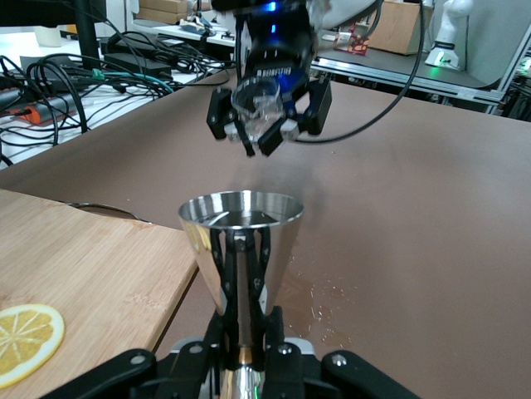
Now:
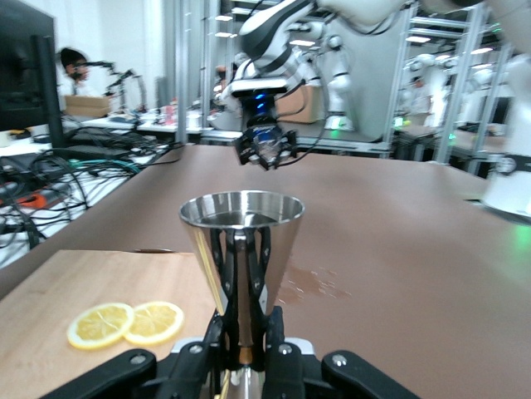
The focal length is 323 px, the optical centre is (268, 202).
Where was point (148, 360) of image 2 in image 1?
on the gripper
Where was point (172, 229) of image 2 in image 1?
[160, 178]
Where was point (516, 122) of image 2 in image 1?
out of view
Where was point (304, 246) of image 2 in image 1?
[320, 236]
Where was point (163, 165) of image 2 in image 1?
[202, 88]
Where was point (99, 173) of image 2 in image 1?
[126, 88]
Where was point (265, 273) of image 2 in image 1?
on the gripper
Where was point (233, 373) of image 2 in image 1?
moved
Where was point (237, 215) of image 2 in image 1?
moved
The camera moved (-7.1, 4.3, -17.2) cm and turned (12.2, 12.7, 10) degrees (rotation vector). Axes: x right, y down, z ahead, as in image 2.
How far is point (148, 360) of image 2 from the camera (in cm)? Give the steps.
In image 1: it moves with the camera, so can't triangulate
Depth by eye ≈ 11.0 cm
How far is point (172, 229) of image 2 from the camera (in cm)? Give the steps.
In image 1: (160, 178)
Lens distortion: small
Without the rotation = (160, 178) rotated by (-12.2, -12.7, -10) degrees = (74, 277)
Disparity in x = 74 − 172 = -98 px
Pixels from centre = 74 − 268 = -194 px
Depth = (focal length × move right − pixels from centre × move ahead) / disparity = (323 × (-7.1) − (-194) × (-17.2)) / (-98) = (-2293.3 − 3336.8) / (-98) = -5630.1 / (-98) = 57.5 cm
